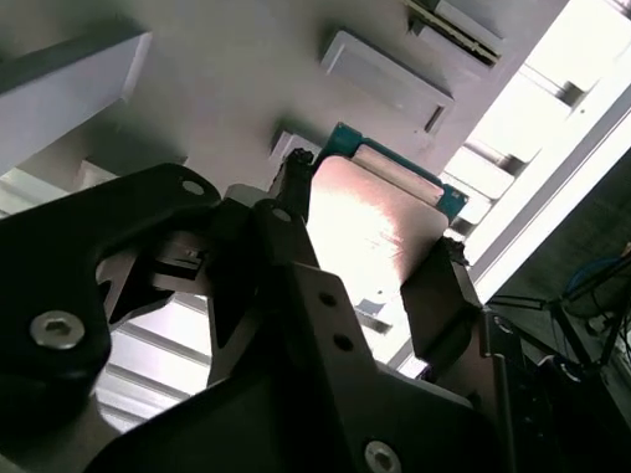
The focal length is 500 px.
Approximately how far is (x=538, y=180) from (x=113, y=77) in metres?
0.198

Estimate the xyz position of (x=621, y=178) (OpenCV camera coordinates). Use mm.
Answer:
(702, -134, 1104)

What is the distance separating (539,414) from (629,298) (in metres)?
1.101

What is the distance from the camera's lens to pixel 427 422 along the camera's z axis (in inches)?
3.09

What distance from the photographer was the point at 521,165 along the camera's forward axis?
240 mm

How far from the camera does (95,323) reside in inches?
2.65

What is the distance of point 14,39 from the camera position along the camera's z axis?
0.216 meters

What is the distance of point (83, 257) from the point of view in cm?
7.7

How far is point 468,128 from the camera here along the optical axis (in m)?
0.222

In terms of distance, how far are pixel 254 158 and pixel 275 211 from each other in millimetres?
132

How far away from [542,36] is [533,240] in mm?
104

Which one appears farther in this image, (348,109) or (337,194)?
(348,109)

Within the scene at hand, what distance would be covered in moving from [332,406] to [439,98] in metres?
0.170

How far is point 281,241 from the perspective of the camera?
0.329 ft

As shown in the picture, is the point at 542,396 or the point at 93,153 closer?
the point at 542,396

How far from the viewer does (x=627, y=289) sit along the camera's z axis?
100.7 centimetres

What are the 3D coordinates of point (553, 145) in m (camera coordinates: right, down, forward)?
(0.113, -0.043, 0.232)

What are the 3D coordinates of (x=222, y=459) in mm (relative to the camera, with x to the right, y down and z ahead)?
(-12, 28, 61)

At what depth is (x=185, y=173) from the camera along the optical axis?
0.111m

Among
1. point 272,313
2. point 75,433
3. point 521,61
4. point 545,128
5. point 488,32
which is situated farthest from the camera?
point 545,128

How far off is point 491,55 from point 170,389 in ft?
0.915

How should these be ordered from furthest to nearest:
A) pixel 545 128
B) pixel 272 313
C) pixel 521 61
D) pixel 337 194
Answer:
pixel 545 128
pixel 521 61
pixel 337 194
pixel 272 313

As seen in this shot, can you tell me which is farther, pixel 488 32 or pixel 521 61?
pixel 521 61
